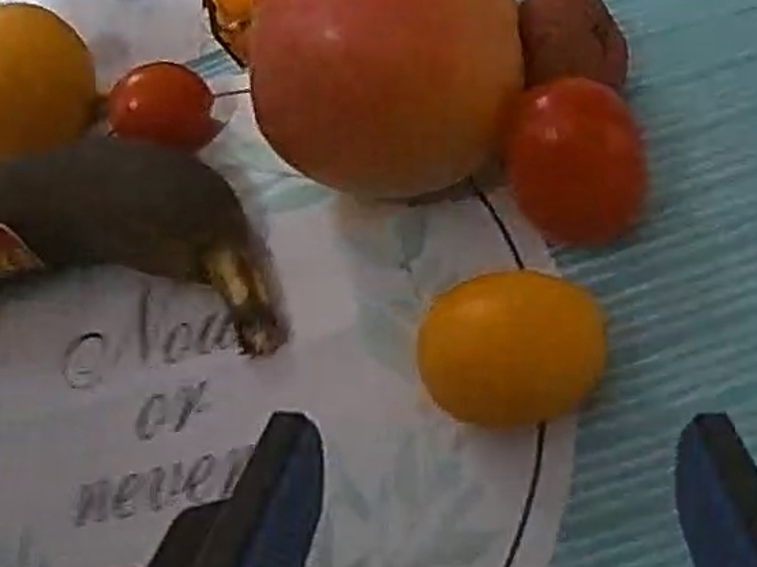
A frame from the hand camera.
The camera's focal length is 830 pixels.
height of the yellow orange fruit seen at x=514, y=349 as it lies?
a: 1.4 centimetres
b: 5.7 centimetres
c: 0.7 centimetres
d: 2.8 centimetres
d

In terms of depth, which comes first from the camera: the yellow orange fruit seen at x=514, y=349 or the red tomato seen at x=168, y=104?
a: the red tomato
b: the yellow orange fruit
b

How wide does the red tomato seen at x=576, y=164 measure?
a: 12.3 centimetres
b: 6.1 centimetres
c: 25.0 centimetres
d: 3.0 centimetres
d

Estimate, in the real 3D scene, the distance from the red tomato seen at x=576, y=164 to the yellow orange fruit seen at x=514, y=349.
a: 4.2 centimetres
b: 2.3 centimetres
a

